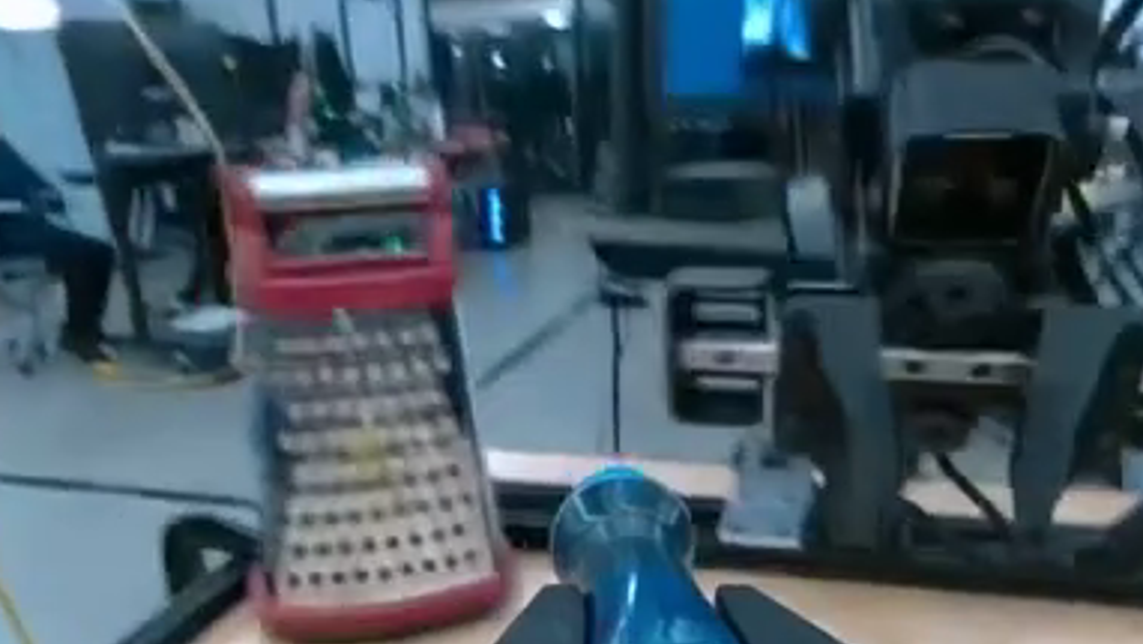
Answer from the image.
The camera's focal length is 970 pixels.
1. Is the red-rimmed box grater @ x=384, y=555 wider than what fits between fingers that open to 0.2 m?
No.
2. Tell me: right or left, which way does the red-rimmed box grater @ x=384, y=555 have to move to be centred across the width of the photo?
right
